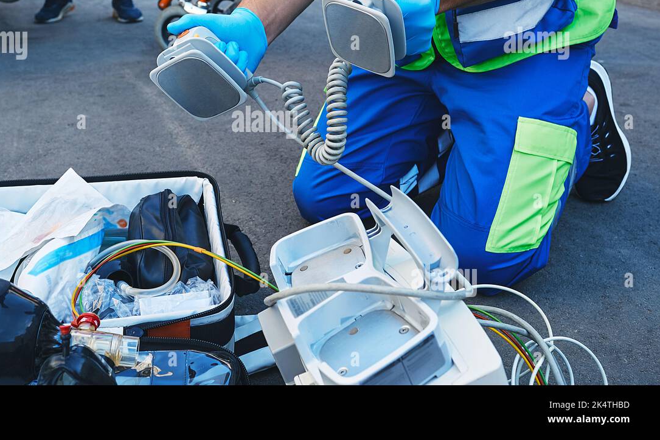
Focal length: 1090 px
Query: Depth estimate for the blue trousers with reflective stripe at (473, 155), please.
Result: 70.4 inches
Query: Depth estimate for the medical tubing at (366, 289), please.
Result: 49.1 inches
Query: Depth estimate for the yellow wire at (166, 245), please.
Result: 59.4 inches
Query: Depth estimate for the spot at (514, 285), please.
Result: 69.5 inches
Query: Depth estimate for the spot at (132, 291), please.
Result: 59.3 inches
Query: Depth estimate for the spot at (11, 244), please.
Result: 63.3 inches
